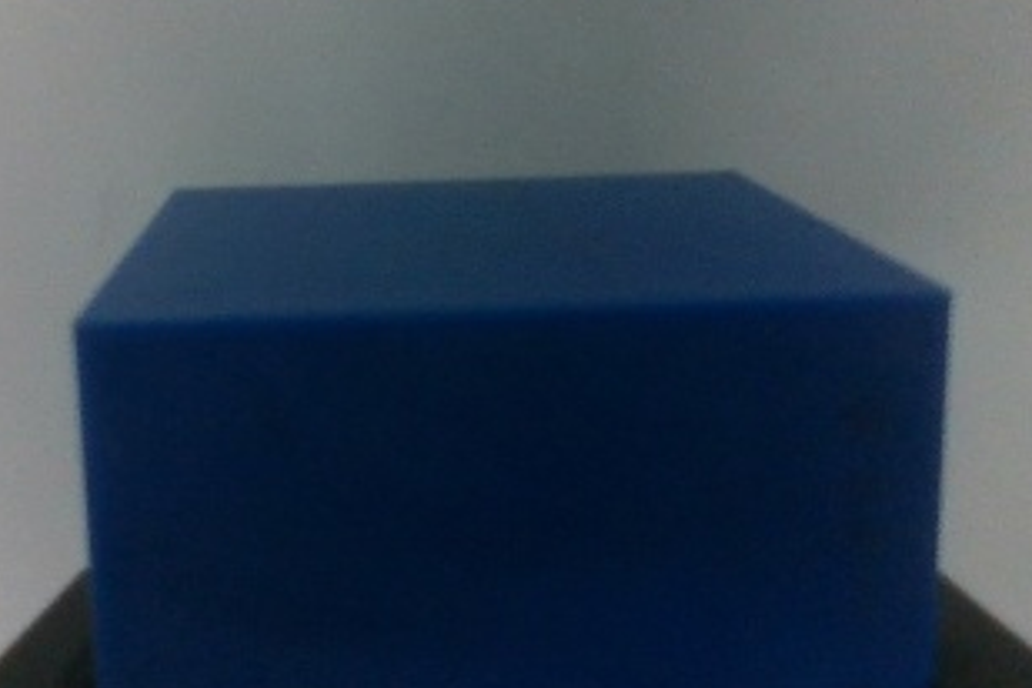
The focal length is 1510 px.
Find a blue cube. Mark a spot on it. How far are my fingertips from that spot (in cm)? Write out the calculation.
Where the fingertips would meet: at (508, 654), depth: about 11.9 cm
Blue cube: at (516, 419), depth: about 9.8 cm
Ahead = object depth - fingertip depth = 9.8 - 11.9 = -2.1 cm
Right of the fingertips: about 0.0 cm
Down from the fingertips: about -2.0 cm
Total distance = sqrt(ahead^2 + right^2 + down^2) = sqrt((-2.1)^2 + 0.0^2 + (-2.0)^2) = 2.9 cm
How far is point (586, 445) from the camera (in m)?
0.099
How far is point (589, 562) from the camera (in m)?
0.101
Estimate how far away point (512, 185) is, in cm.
17.3
